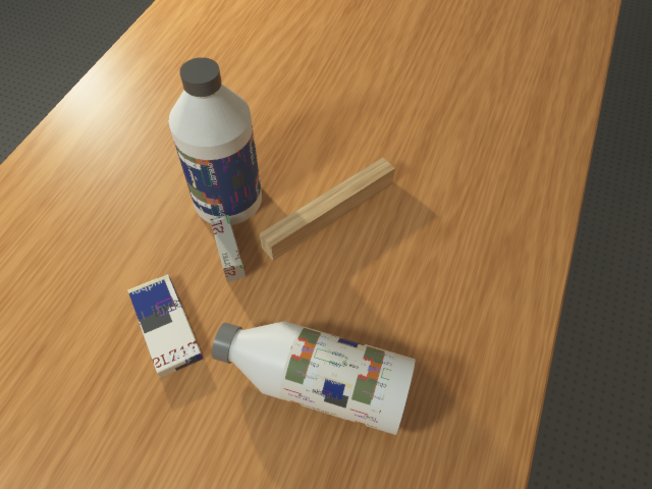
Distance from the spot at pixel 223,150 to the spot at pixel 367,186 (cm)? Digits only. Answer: 14.9
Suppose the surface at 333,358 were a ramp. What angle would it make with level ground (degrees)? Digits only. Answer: 4
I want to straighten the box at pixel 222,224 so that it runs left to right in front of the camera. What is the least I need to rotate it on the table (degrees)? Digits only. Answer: 72
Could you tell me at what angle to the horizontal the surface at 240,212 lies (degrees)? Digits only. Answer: 89
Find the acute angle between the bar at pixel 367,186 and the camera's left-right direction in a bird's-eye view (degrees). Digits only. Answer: 38
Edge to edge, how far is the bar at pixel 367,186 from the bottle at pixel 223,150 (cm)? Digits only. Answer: 3.5
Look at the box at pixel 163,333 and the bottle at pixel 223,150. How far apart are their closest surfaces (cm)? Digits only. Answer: 6.9
